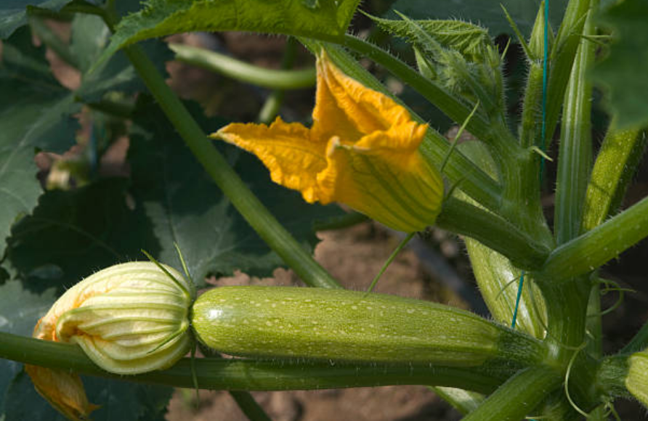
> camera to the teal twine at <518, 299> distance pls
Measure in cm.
Close to 60.0 cm.
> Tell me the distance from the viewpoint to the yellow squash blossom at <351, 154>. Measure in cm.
Estimated at 45.8 cm.
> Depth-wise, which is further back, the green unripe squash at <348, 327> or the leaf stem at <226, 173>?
Farther: the leaf stem
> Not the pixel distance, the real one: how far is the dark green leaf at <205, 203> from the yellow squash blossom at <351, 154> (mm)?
Close to 312 mm.
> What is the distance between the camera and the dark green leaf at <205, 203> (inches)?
About 29.8 in from the camera.
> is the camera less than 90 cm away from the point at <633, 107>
yep
